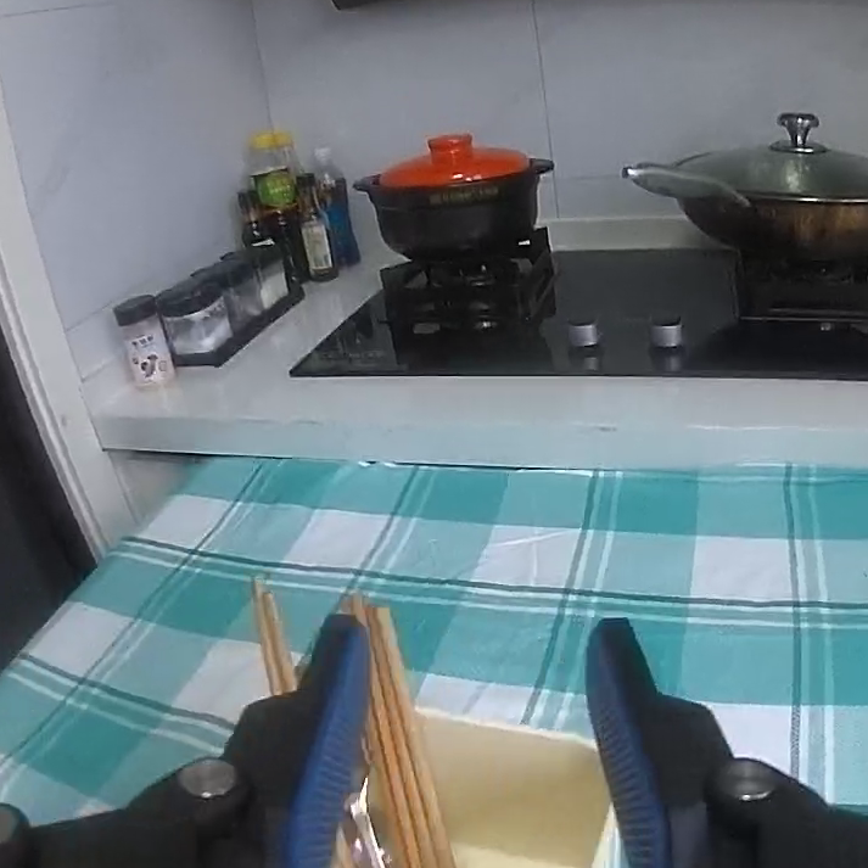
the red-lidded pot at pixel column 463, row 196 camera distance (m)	0.838
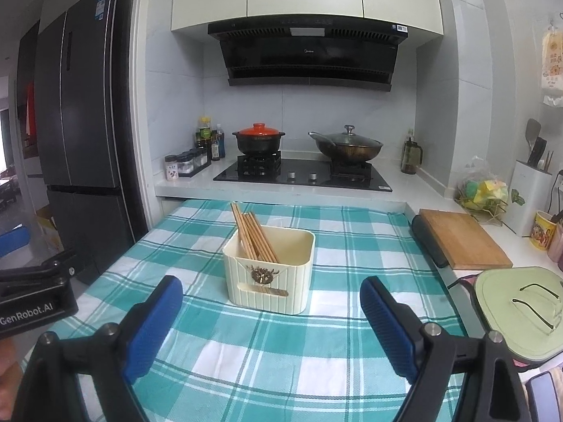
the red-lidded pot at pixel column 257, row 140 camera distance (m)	1.084
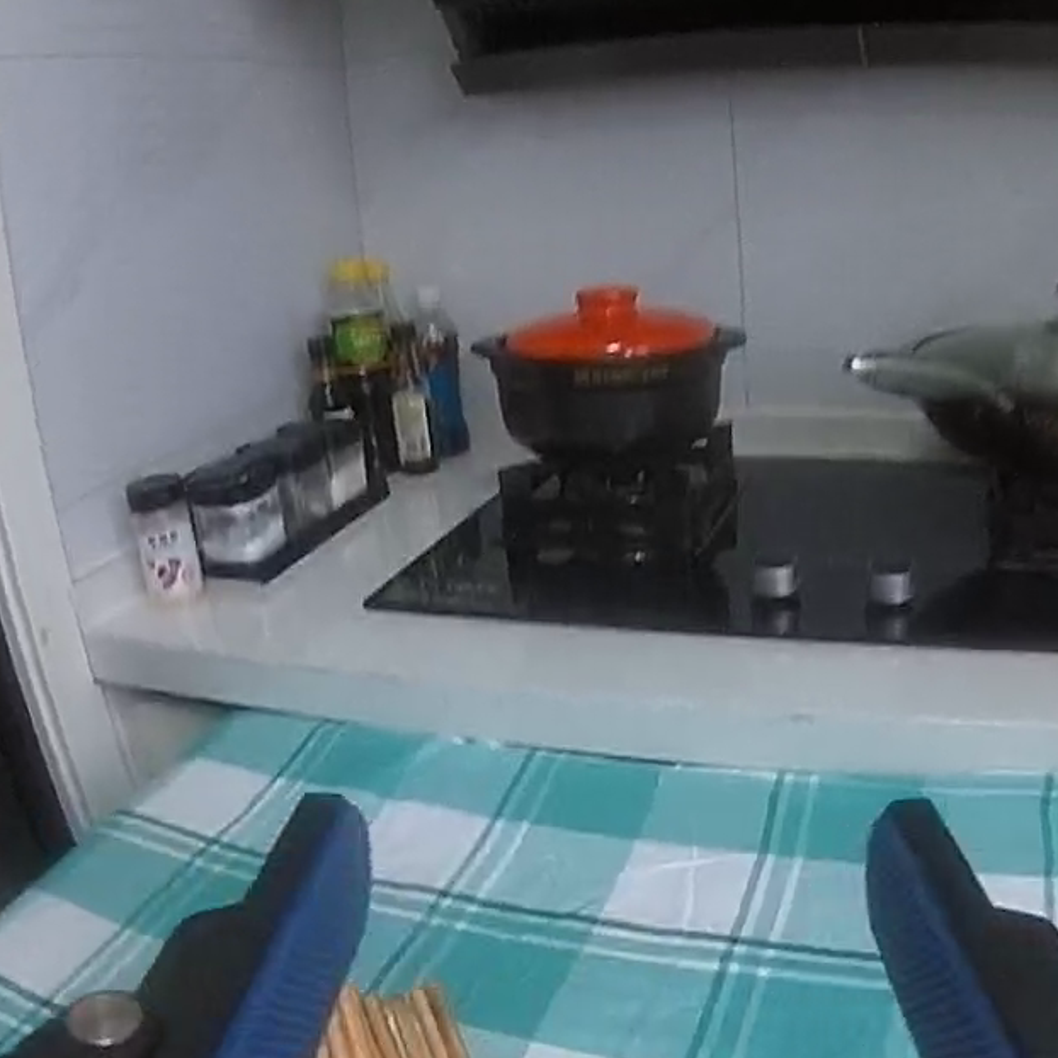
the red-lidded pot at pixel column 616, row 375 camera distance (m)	0.873
